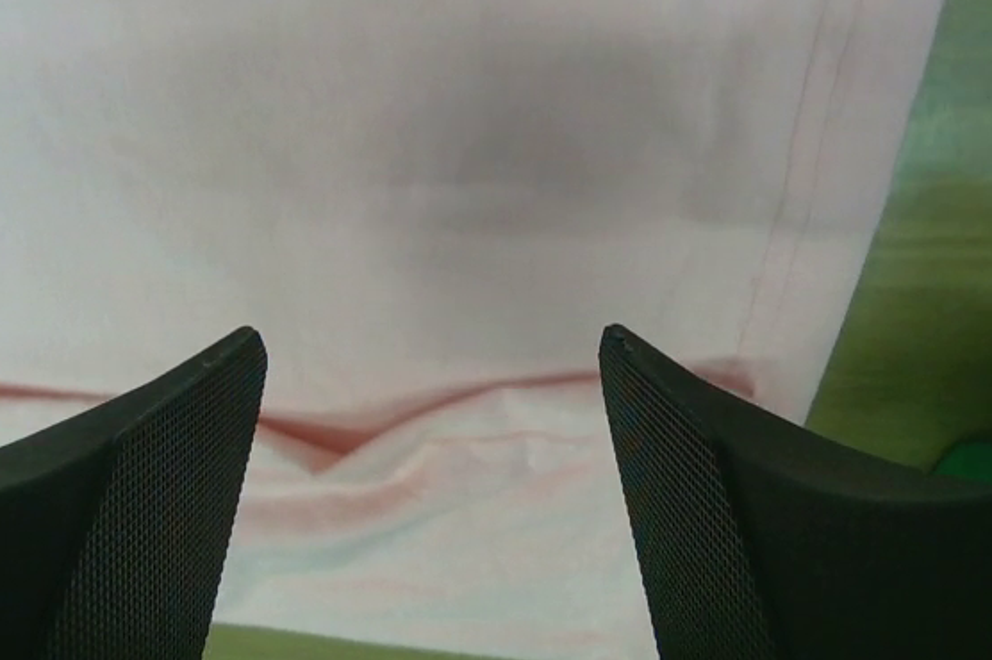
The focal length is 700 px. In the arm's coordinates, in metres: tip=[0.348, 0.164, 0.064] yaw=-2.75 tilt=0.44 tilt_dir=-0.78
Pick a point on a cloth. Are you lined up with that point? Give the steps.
Cloth: pixel (429, 102)
Where the gripper would land: (466, 240)
Gap right in the image: about -0.009 m
Gap up in the image: about 0.038 m
Image right, in the arm's axes = (cos(yaw), sin(yaw)) = (cos(-2.75), sin(-2.75)) = (-0.924, -0.382)
Image up, in the arm's axes = (-sin(yaw), cos(yaw)) = (0.382, -0.924)
Move = gap right * image right + gap up * image up = -0.009 * (-0.924, -0.382) + 0.038 * (0.382, -0.924) = (0.023, -0.032) m
Target = tip + move = (0.348, 0.164) + (0.023, -0.032) = (0.371, 0.132) m
Length of the move = sqrt(0.023^2 + (-0.032)^2) = 0.039 m
Lined up (within 0.02 m)? 0.039 >= 0.02, so no
